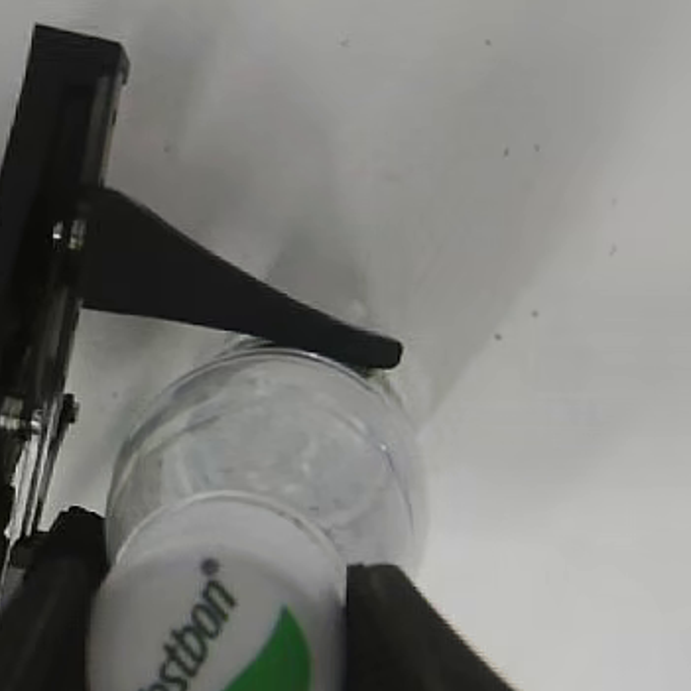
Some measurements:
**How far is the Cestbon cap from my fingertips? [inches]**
0.4 inches

